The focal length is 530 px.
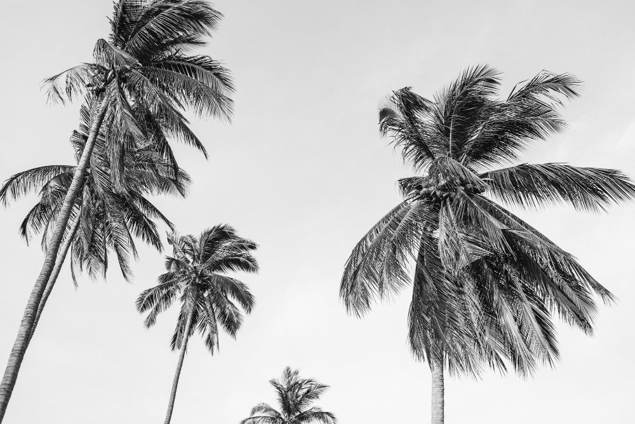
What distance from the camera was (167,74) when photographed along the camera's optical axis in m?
13.4

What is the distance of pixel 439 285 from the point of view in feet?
40.0

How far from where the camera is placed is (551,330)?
11508 millimetres

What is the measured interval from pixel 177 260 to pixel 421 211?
1614cm

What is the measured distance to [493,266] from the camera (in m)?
12.1

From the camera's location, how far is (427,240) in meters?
12.6

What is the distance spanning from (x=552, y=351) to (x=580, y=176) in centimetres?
380

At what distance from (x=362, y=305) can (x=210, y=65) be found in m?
7.56

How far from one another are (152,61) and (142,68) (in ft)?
1.46

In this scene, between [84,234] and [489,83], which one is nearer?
[489,83]

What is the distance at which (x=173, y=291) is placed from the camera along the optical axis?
27078mm

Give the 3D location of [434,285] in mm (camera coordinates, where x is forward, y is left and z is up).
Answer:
(12211, -2709, -1698)

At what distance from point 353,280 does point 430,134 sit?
14.3ft

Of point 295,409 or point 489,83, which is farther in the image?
point 295,409

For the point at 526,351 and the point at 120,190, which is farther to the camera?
the point at 120,190

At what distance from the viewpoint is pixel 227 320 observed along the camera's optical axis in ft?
87.3

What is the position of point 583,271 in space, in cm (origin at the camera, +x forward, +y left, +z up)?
(1083, -549, -123)

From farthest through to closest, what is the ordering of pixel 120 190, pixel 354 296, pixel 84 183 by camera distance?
pixel 84 183
pixel 120 190
pixel 354 296

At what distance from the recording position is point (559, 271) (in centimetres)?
1130

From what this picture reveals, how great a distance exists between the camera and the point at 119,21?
13.2 metres

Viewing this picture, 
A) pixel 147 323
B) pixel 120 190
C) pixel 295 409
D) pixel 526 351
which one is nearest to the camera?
pixel 526 351

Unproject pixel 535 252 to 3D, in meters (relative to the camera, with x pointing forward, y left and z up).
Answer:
(11.25, -4.67, -0.86)

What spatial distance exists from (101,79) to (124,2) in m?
1.99
